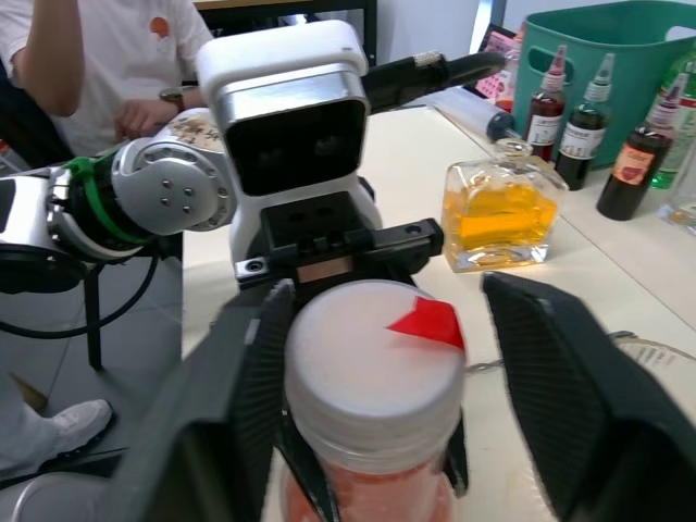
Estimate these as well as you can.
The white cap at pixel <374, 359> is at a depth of 9 cm.
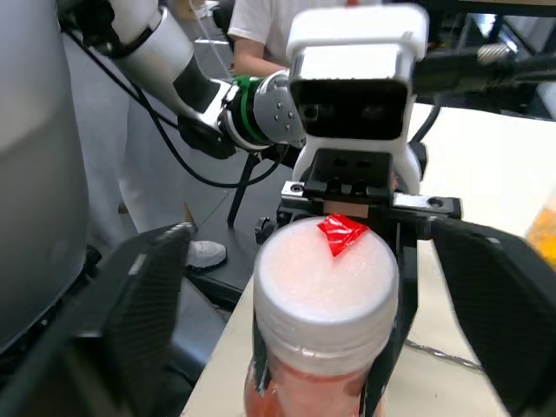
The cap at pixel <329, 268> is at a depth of 9 cm.
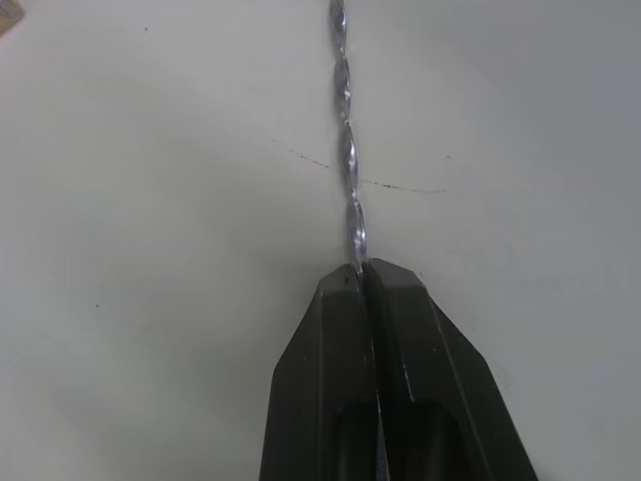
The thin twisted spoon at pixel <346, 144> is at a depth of 11 cm.
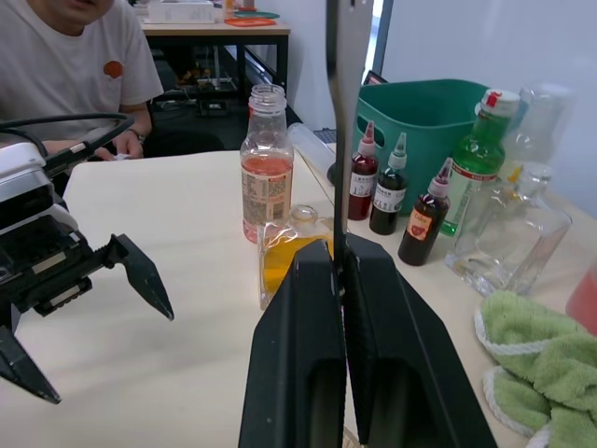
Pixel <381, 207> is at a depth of 50 cm.
